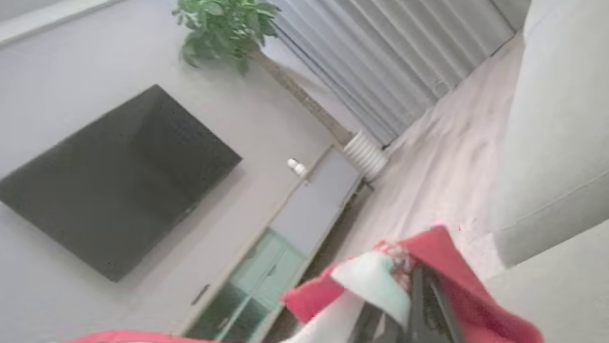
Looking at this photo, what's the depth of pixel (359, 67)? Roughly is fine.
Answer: about 4.3 m
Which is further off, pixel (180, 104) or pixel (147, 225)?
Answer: pixel (180, 104)
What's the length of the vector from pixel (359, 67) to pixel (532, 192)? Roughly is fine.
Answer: about 3.8 m
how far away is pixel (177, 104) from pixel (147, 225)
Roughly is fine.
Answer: about 1.0 m
